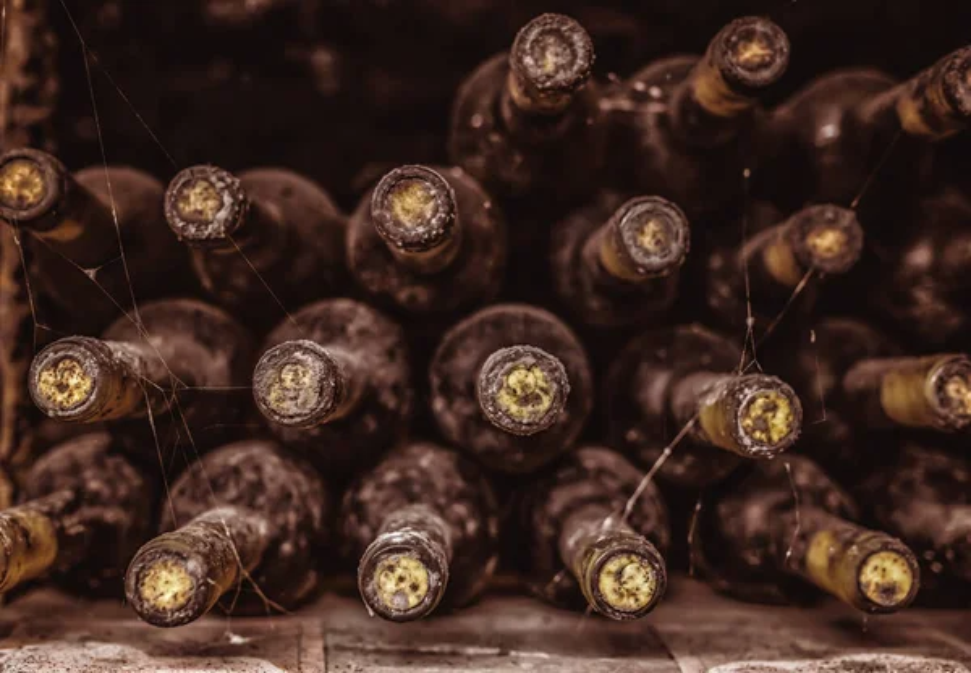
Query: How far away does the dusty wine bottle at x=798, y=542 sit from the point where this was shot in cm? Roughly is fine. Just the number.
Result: 45
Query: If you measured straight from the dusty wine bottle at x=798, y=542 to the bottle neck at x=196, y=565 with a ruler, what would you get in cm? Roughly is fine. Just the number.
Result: 23
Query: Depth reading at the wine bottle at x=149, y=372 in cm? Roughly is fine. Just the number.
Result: 44
